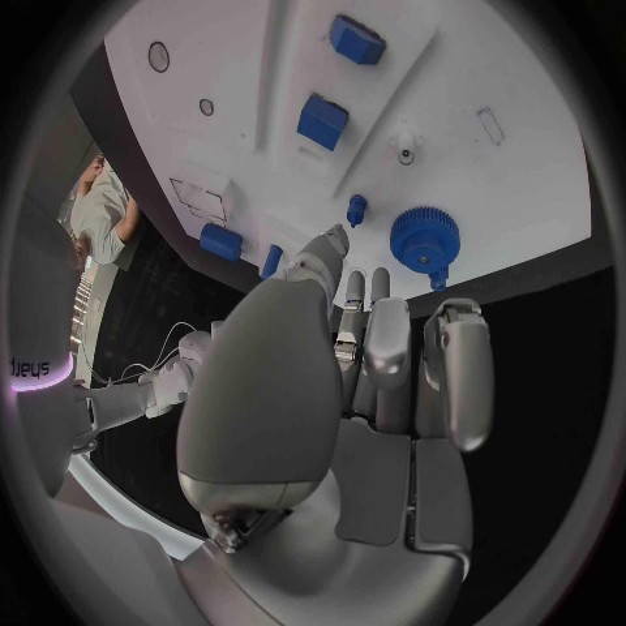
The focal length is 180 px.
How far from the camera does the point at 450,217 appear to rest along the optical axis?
0.338 ft

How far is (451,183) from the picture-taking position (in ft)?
0.270

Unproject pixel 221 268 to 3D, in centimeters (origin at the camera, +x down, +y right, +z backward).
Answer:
(-9.9, -25.3, -42.3)

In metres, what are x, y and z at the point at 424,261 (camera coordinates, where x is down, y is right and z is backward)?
(-0.036, 0.090, -0.131)

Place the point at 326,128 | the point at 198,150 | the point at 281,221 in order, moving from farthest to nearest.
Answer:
the point at 281,221, the point at 198,150, the point at 326,128

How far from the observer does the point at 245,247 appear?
0.836 ft

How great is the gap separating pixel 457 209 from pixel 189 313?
128.5 cm

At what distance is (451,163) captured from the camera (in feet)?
0.238

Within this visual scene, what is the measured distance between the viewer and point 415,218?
0.111 metres

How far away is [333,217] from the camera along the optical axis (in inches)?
6.03

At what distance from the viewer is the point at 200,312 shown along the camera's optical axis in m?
1.018

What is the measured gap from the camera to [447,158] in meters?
0.072

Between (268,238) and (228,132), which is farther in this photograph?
(268,238)

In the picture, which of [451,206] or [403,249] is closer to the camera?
[451,206]

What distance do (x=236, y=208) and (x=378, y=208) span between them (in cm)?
15.3

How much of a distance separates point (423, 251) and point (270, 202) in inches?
5.58

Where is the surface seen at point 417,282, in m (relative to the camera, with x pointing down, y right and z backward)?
(-0.031, 0.121, -0.192)

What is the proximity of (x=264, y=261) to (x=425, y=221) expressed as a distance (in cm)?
20.8

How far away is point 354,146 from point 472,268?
14.4 centimetres

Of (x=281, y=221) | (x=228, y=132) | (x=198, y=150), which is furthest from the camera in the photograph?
(x=281, y=221)

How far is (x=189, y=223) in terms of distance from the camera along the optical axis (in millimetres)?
235

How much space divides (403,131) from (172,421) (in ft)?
4.491

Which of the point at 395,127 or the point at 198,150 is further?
the point at 198,150
